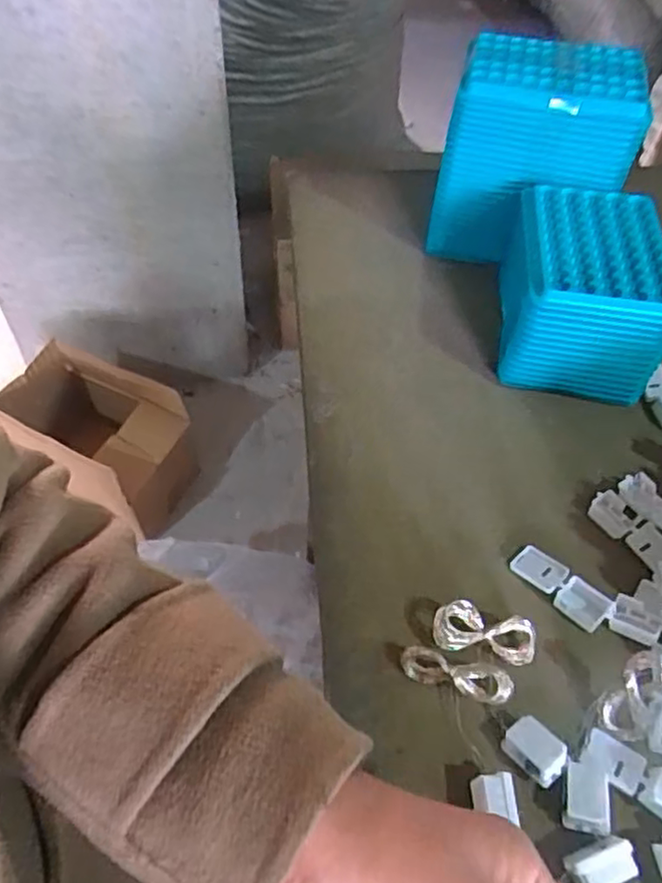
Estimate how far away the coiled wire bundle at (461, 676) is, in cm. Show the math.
Endpoints: (400, 654), (513, 692)
Actual size ≈ 6.0 cm
Size in the image = √((513 − 400)² + (692 − 654)²) = 119 px
Focal length ≈ 660 px
Depth = focal length × actual size / size in the image = 660 × 6.0 / 119 = 33.3 cm
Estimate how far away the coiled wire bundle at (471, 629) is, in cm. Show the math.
Endpoints: (433, 620), (536, 643)
Actual size ≈ 5.5 cm
Size in the image = √((536 − 433)² + (643 − 620)²) = 106 px
Depth = focal length × actual size / size in the image = 660 × 5.5 / 106 = 34.2 cm
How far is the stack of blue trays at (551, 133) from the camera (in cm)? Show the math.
Endpoints: (491, 31), (491, 263)
Actual size ≈ 18.2 cm
Size in the image = 263 − 31 = 232 px
Depth = focal length × actual size / size in the image = 660 × 18.2 / 232 = 51.8 cm
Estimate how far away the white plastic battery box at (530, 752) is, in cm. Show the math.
Endpoints: (510, 726), (562, 774)
Actual size ≈ 3.4 cm
Size in the image = √((562 − 510)² + (774 − 726)²) = 71 px
Depth = focal length × actual size / size in the image = 660 × 3.4 / 71 = 31.6 cm
